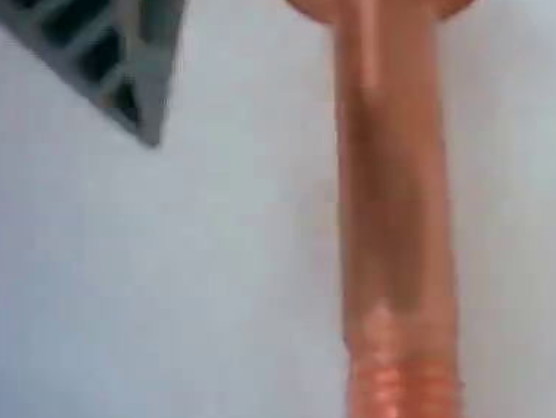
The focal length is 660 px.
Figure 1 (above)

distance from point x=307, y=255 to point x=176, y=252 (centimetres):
3.0
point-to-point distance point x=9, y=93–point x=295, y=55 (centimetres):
6.1
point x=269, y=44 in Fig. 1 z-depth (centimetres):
14.1
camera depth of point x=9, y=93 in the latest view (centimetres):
14.9
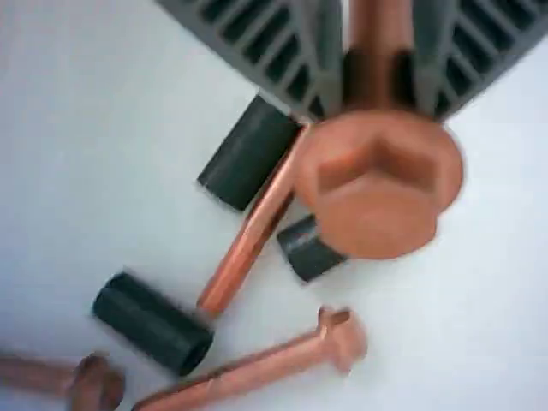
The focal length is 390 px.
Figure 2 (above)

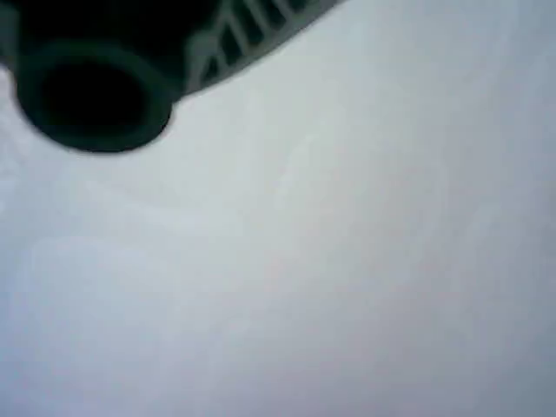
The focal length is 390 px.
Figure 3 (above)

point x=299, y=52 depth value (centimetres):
29.6
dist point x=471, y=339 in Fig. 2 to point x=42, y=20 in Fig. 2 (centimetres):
35.5
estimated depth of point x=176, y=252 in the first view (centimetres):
15.7
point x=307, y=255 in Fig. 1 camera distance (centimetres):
15.5
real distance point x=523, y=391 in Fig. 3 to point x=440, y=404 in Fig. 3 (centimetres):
6.5
